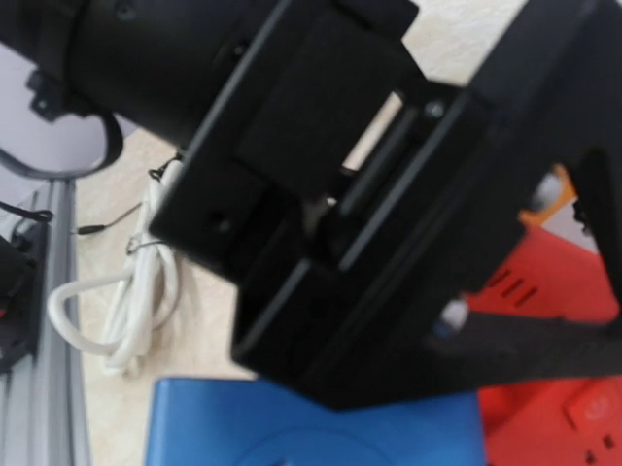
Looking through the camera, point <609, 334> is about 8.7 cm away.
The 3D distance between point <120, 202> and point <112, 182> comes to 5.4 cm.
From the camera, point <33, 421> is more distant than point <216, 232> by 21.9 cm.
Point <120, 202> is at a depth of 45.1 cm.
